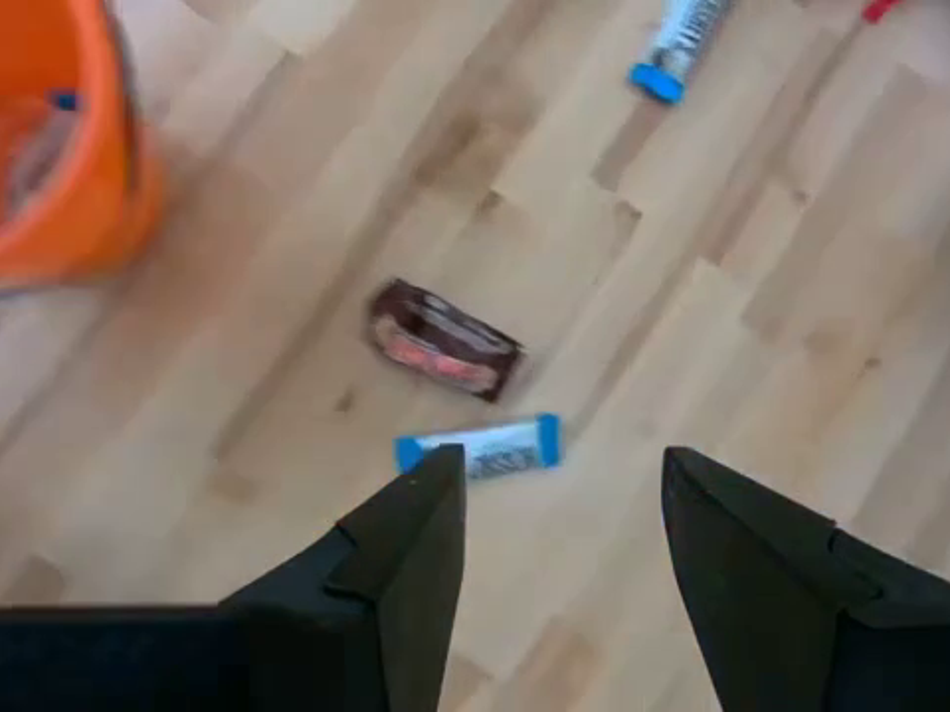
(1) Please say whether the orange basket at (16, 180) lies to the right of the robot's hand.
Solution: no
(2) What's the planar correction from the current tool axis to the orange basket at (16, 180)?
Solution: 27.3 centimeters left; 3.1 centimeters up
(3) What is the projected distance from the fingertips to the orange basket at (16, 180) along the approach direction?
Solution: around 25.3 centimeters
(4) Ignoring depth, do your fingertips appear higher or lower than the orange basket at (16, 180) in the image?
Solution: lower
